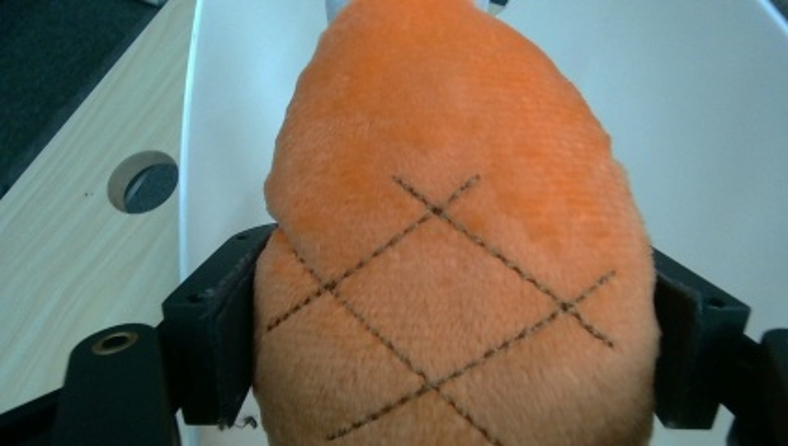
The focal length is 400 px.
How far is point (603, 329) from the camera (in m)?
0.059
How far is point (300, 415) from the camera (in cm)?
6.3
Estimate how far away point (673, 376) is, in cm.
6.8
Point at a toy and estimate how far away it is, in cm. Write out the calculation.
Pixel: (446, 251)
Opposite edges: (279, 223), (642, 223)
Size in the image = 642 - 279 = 363 px
Physical size ≈ 6.1 cm
Depth = focal length × physical size / size in the image = 400 × 6.1 / 363 = 6.7 cm
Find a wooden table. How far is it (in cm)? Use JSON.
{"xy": [64, 251], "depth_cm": 26.2}
